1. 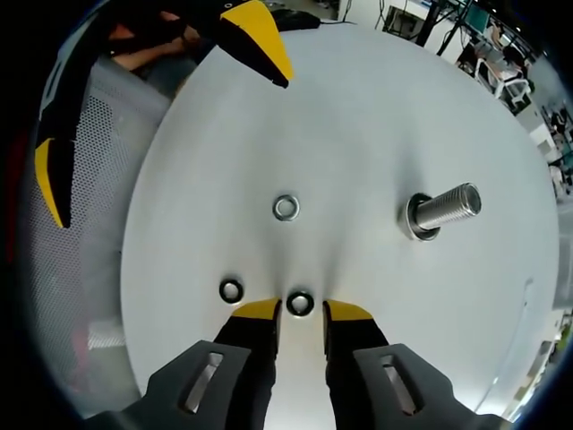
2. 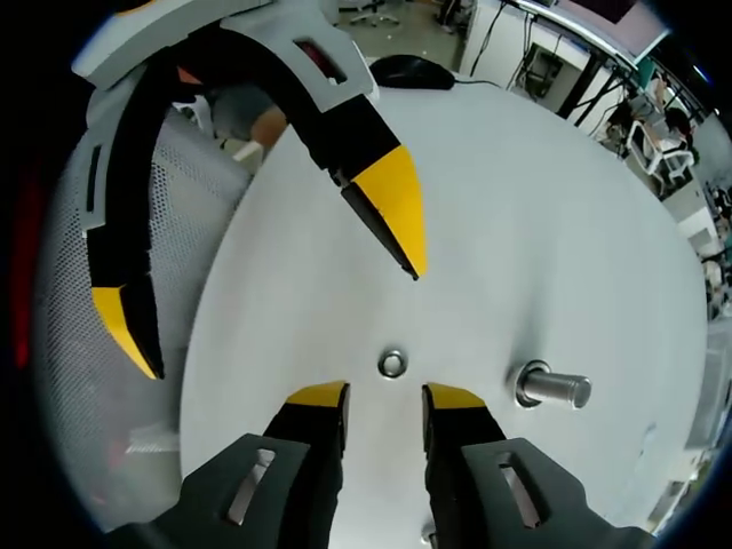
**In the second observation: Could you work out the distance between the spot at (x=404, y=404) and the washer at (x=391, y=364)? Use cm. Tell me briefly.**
About 3.0 cm.

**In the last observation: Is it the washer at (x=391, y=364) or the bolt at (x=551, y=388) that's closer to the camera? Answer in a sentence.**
The bolt is closer.

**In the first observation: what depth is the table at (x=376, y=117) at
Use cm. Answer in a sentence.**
That's 14.8 cm.

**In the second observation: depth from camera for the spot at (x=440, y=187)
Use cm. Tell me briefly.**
Depth: 18.8 cm.

